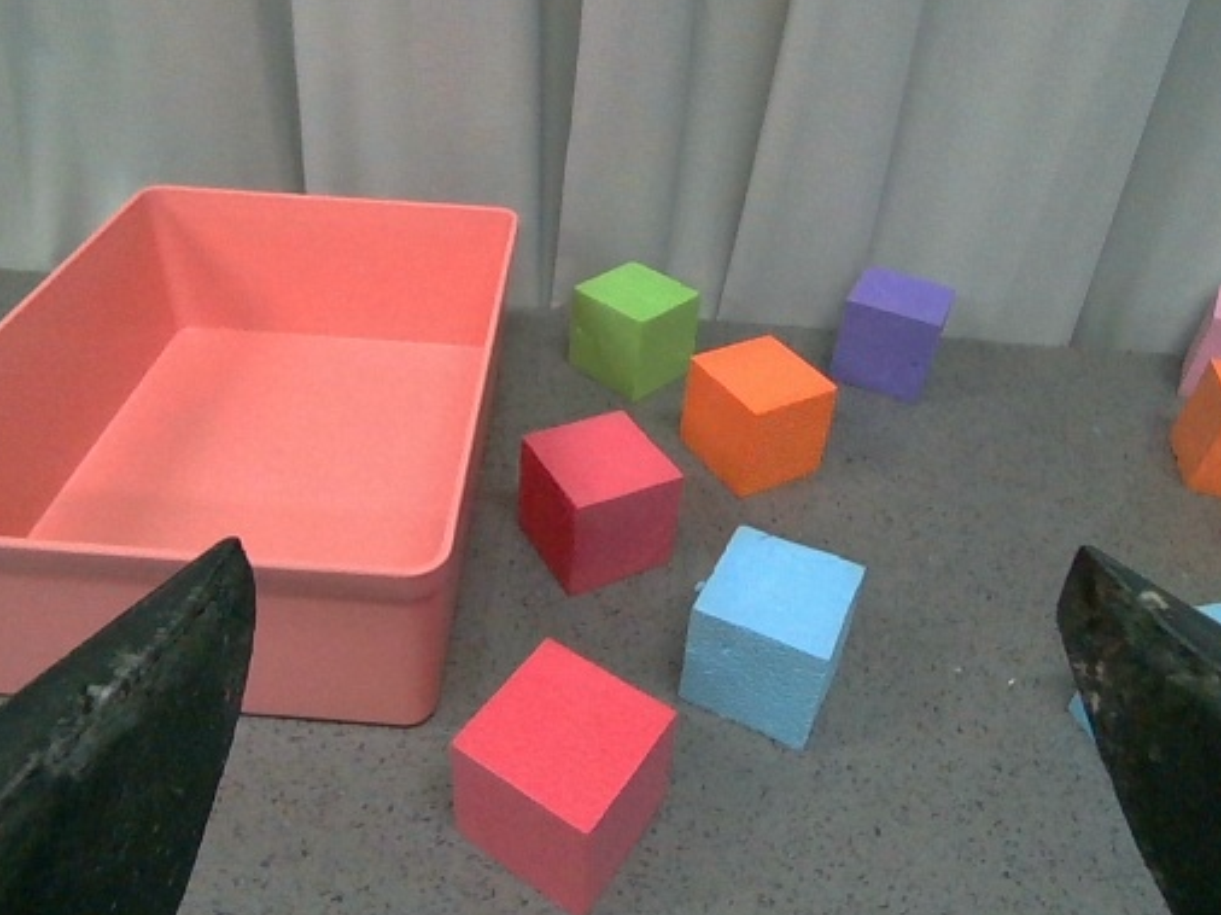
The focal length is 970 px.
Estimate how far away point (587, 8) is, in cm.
59.0
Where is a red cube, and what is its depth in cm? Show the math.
Position in the image: (558, 761)
Endpoints: (497, 860), (620, 681)
Apparent span = sqrt((620 - 497)**2 + (860 - 681)**2) = 217 px
Real span ~ 7.9 cm
Distance = focal length * real span / apparent span = 970 * 7.9 / 217 = 35.3 cm
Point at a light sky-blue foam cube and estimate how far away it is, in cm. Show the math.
Position in the image: (768, 628)
Endpoints: (737, 719), (796, 543)
Apparent span = sqrt((796 - 737)**2 + (719 - 543)**2) = 186 px
Real span ~ 8.1 cm
Distance = focal length * real span / apparent span = 970 * 8.1 / 186 = 42.2 cm
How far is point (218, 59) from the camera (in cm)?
64.0
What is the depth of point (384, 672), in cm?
38.0
